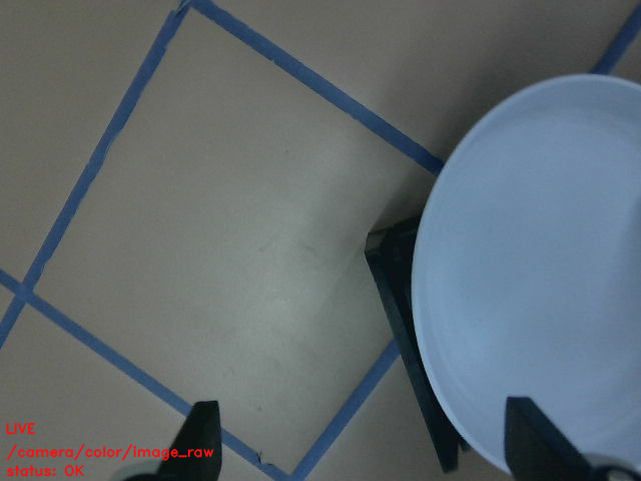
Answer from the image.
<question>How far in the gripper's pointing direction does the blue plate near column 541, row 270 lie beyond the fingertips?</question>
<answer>12.2 cm more.</answer>
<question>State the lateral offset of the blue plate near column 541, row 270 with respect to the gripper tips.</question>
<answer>11.7 cm to the right.</answer>
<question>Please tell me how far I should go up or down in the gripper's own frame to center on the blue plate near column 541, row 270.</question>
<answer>Should be 2.7 cm up.</answer>
